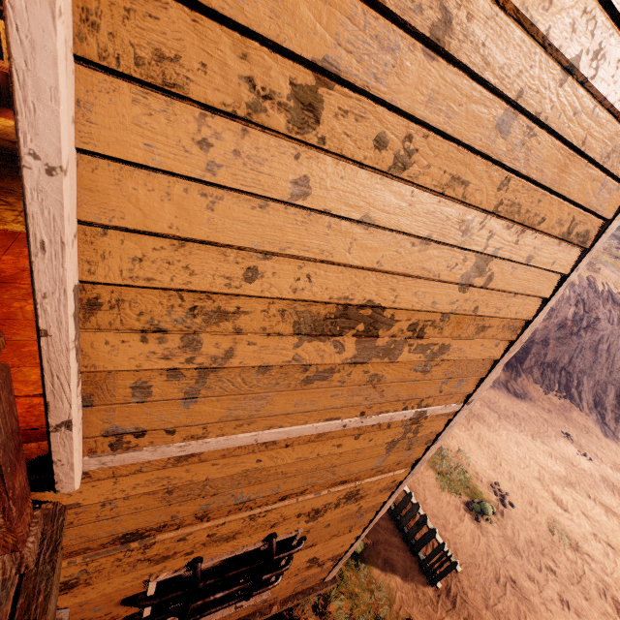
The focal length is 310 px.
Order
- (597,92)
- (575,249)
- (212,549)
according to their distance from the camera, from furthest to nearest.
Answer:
(212,549), (575,249), (597,92)

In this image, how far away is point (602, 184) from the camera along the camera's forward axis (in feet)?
6.31

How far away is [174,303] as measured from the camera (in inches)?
49.6

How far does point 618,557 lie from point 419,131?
1285cm

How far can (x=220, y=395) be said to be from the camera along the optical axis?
1644 millimetres

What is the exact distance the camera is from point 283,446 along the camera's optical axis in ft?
7.13

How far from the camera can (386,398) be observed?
7.77 ft

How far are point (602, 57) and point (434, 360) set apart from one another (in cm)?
181

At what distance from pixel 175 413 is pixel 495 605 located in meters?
8.52

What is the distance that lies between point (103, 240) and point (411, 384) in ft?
7.16

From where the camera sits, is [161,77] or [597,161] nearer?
[161,77]

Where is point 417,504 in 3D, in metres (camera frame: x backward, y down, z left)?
(-6.61, 4.14, -2.28)

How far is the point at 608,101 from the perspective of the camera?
154cm

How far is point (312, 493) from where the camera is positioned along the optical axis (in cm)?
287

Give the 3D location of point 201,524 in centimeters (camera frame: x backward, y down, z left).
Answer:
(-238, 165, 83)

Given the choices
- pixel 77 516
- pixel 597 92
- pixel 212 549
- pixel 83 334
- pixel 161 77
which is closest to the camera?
pixel 161 77

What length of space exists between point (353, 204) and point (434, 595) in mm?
8127

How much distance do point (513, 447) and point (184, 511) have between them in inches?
486

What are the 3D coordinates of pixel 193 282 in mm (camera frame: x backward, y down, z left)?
(-1228, -109, 462)

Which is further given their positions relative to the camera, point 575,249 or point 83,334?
point 575,249

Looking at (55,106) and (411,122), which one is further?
(411,122)

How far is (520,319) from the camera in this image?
2482 millimetres

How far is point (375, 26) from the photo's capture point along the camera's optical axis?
0.99 m
